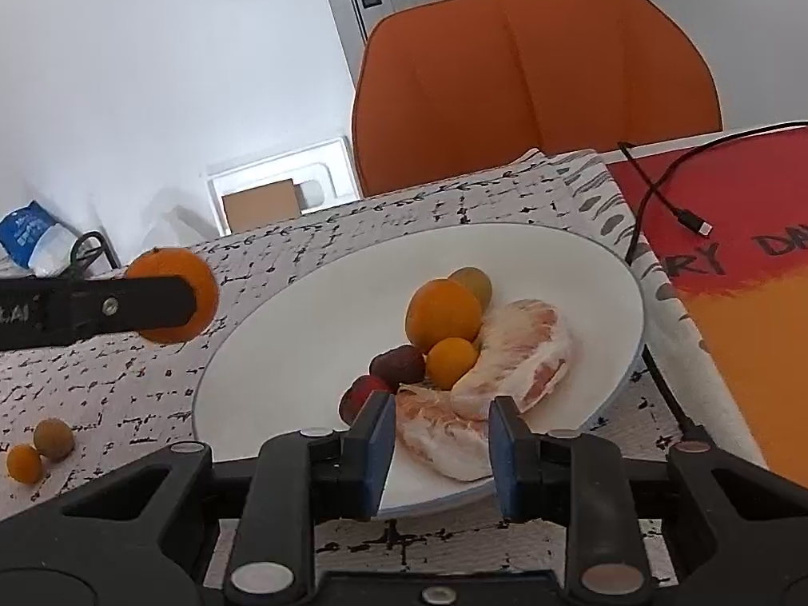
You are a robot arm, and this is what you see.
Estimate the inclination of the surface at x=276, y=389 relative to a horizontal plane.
38°
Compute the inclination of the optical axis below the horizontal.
29°
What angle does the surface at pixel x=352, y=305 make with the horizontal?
37°
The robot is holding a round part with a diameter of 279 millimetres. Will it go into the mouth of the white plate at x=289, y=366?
no
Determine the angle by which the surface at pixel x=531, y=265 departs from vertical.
54°
